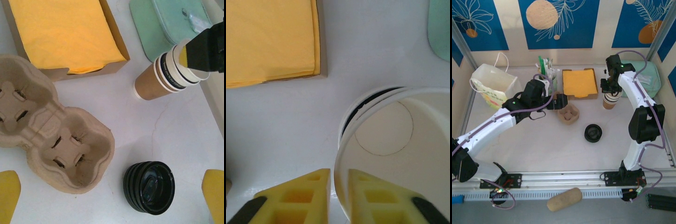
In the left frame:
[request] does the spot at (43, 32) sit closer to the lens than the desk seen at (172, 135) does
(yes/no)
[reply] yes
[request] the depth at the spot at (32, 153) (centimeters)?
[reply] 21.7 centimeters
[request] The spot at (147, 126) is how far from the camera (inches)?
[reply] 17.2 inches
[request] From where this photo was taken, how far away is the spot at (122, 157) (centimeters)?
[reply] 37.7 centimeters
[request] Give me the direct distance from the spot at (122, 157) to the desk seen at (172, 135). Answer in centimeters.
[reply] 17.0 centimeters
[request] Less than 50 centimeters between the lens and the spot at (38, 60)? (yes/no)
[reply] yes
